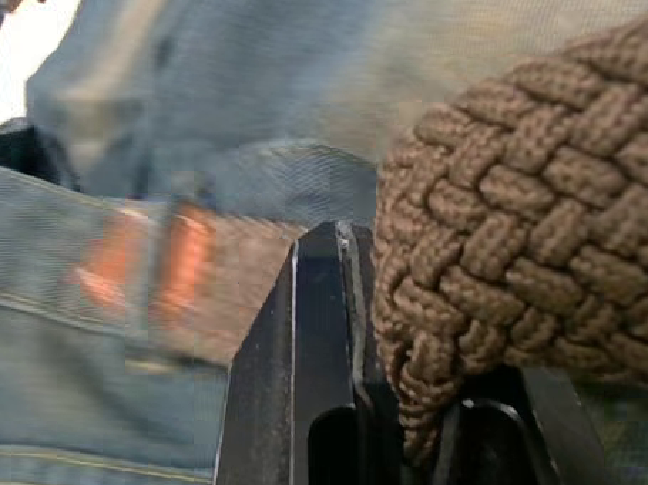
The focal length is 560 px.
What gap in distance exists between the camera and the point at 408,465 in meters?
0.062

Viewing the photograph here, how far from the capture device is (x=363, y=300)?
7.0cm

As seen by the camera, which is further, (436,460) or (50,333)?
(50,333)

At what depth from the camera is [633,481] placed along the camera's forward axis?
0.082m

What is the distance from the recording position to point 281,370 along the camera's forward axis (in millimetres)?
64

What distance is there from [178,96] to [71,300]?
91mm

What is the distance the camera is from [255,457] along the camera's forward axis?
57 mm

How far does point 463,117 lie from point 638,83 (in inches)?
0.69

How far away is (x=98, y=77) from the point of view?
0.868 feet

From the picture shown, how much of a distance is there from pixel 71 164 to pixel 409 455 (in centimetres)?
23.2

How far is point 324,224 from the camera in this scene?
0.085 m

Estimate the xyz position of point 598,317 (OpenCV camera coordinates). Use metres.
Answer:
(0.028, 0.008, 0.055)

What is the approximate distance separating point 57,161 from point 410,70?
0.190 meters

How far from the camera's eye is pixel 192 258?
0.127m

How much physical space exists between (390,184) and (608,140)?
0.92 inches

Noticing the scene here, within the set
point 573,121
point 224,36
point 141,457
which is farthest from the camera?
point 224,36

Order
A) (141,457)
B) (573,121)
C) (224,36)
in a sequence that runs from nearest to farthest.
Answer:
(573,121)
(141,457)
(224,36)

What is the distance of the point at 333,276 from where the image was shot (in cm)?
7.3

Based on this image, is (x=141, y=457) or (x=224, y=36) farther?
(x=224, y=36)

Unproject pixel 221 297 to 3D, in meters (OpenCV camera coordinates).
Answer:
(-0.022, 0.012, 0.121)

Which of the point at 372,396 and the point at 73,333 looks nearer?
the point at 372,396

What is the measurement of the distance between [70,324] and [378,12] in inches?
4.61

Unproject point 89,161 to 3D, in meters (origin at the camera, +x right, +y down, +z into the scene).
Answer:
(-0.103, -0.036, 0.241)
